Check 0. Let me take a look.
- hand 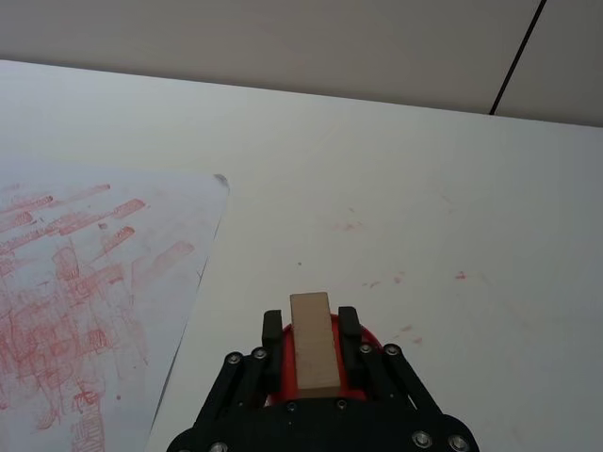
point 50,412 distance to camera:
17.5 cm
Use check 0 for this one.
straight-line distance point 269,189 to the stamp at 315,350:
17.2 cm
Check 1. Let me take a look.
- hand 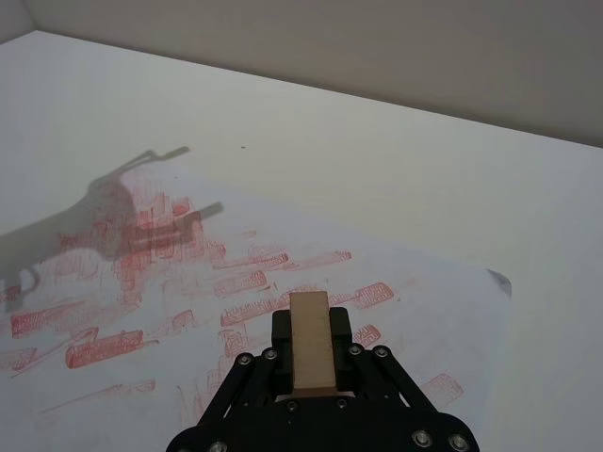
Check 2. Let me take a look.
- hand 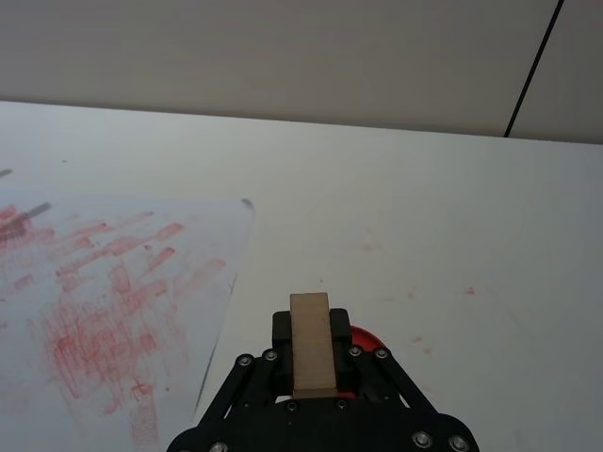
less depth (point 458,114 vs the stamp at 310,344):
the stamp at 310,344
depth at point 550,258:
28.8 cm
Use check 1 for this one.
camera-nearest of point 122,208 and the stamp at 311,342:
the stamp at 311,342
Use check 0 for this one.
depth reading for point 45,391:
18.1 cm
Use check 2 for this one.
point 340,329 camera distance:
15.2 cm
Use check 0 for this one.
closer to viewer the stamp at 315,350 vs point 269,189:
the stamp at 315,350
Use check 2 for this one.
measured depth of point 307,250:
29.7 cm
